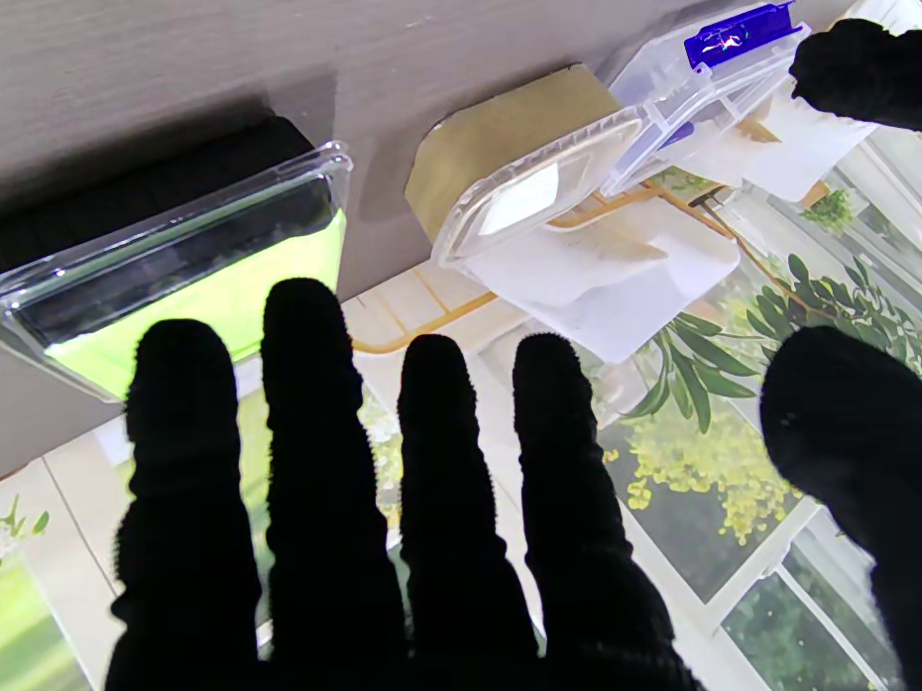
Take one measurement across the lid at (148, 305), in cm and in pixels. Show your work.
Actual span: about 13.3 cm
Endpoints: (22, 355), (344, 228)
Span in pixels = sqrt((344 - 22)^2 + (355 - 228)^2) = 346 px
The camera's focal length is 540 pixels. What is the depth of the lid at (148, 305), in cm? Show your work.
Depth = focal length * actual span / span in pixels = 540 * 13.3 / 346 = 20.8 cm
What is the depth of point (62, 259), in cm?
18.3
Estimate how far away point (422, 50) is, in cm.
26.5
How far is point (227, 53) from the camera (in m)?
0.195
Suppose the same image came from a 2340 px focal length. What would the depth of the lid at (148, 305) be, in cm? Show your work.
Depth = focal length * actual span / span in pixels = 2340 * 13.3 / 346 = 89.9 cm
